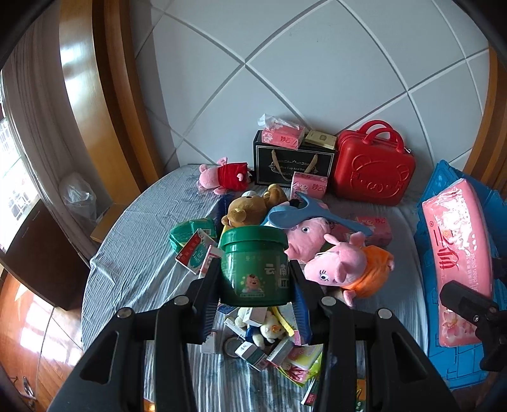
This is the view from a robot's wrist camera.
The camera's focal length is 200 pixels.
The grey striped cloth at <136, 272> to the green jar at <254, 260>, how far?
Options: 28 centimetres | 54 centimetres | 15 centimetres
54 centimetres
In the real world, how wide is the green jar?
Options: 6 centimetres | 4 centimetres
4 centimetres
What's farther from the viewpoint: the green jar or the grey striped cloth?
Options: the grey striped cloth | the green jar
the grey striped cloth
